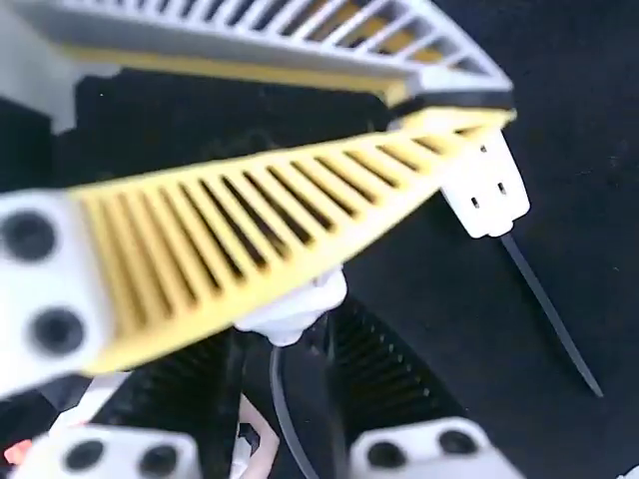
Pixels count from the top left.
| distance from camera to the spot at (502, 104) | 8.1 cm |
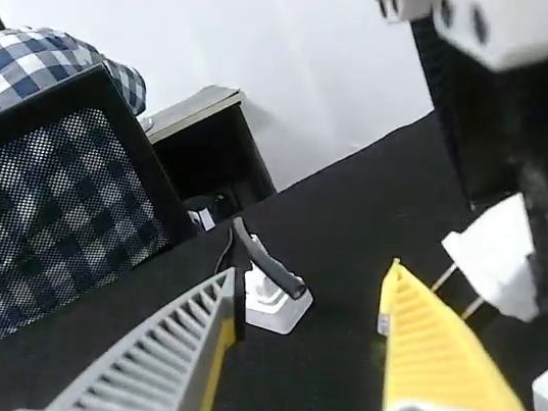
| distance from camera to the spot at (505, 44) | 6.5 cm |
